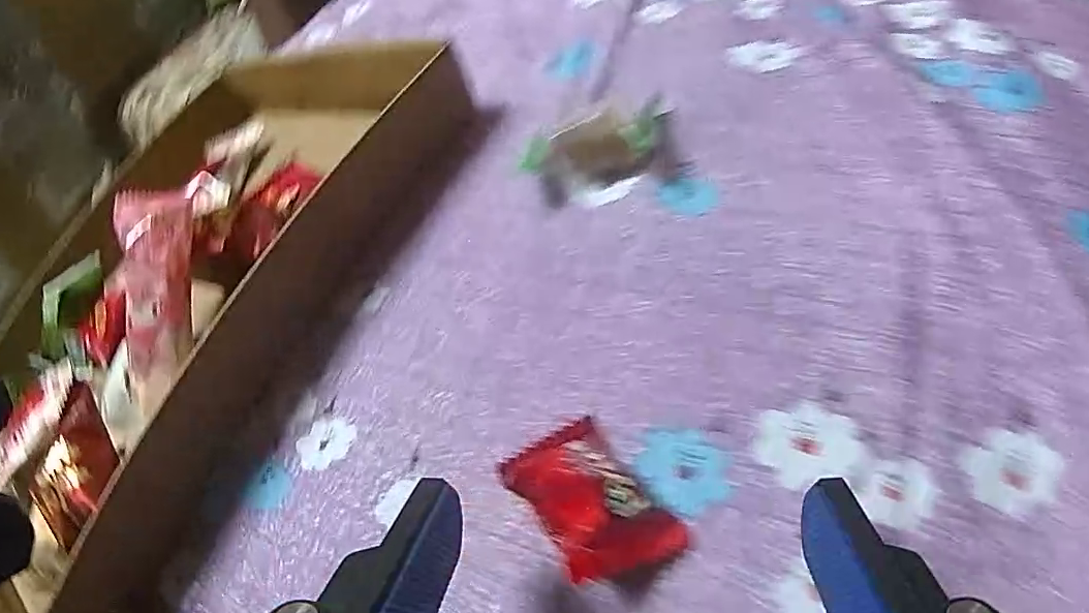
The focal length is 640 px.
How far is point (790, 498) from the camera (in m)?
0.14
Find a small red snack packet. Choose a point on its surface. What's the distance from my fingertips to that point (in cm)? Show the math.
Where the fingertips would meet: pixel (637, 496), depth ≈ 12.9 cm
Small red snack packet: pixel (592, 504), depth ≈ 13.1 cm
Forward = object depth - fingertip depth = 13.1 - 12.9 = 0.2 cm
Right of the fingertips ≈ -1.0 cm
Down from the fingertips ≈ 0.2 cm
Straight-line distance = √(forward² + right² + down²) = √(0.2² + (-1.0)² + 0.2²) = 1.0 cm
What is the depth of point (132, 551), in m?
0.14
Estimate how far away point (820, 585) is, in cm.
10.3
